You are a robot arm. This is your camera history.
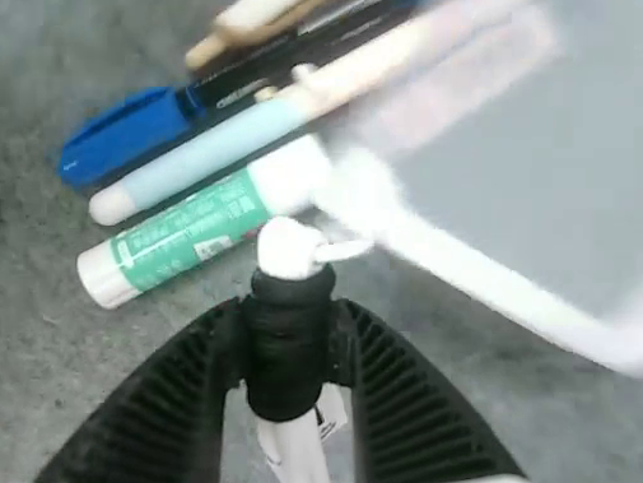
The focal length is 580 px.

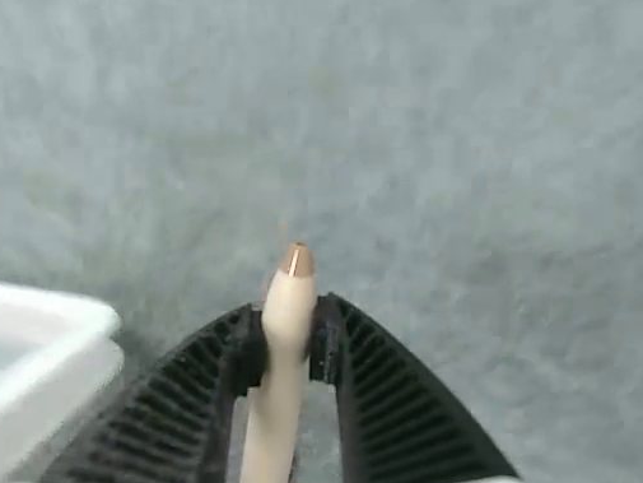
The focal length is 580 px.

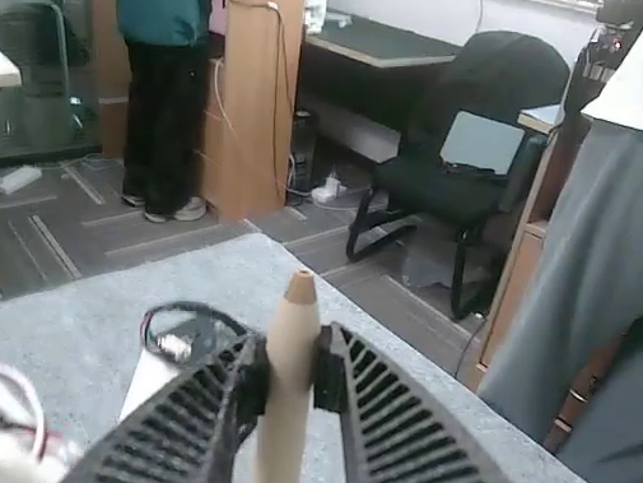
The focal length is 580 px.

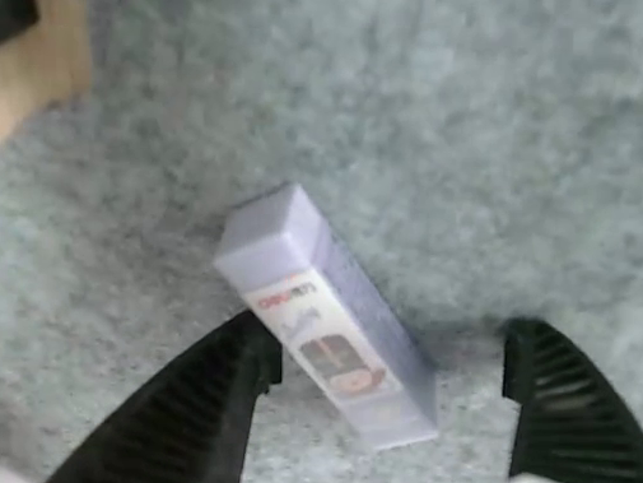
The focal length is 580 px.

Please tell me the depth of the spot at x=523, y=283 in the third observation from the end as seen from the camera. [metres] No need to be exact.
0.21 m.

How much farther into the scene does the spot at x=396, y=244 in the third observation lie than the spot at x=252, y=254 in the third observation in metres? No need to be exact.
1.40 m.

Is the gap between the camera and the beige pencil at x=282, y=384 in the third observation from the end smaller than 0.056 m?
No.

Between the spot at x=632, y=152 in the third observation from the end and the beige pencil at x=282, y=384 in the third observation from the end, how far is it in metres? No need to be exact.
0.16 m.

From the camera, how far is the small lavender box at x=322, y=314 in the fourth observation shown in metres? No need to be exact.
0.11 m.

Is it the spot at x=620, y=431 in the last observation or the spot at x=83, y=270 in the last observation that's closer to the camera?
The spot at x=620, y=431 in the last observation.

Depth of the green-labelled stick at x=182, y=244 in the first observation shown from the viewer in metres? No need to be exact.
0.17 m.

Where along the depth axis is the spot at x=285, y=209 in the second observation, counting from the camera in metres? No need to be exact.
0.21 m.

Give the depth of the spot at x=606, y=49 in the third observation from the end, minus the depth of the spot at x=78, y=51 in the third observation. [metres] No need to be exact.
-2.02 m.

